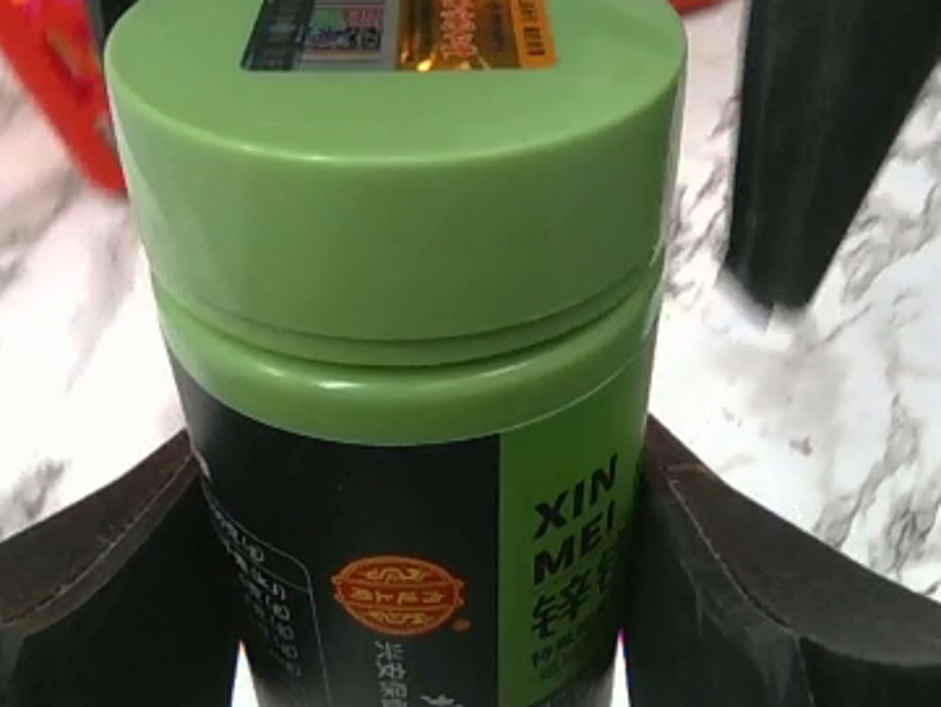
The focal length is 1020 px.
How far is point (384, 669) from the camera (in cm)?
10.4
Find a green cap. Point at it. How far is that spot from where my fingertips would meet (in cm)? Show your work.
Where the fingertips would meet: pixel (435, 433), depth ≈ 14.9 cm
Green cap: pixel (342, 186), depth ≈ 6.9 cm
Ahead = object depth - fingertip depth = 6.9 - 14.9 = -8.0 cm
Right of the fingertips ≈ -0.3 cm
Down from the fingertips ≈ -2.7 cm
Straight-line distance = √(ahead² + right² + down²) = √((-8.0)² + (-0.3)² + (-2.7)²) = 8.4 cm
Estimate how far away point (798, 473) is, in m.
0.396
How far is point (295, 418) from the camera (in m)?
0.084
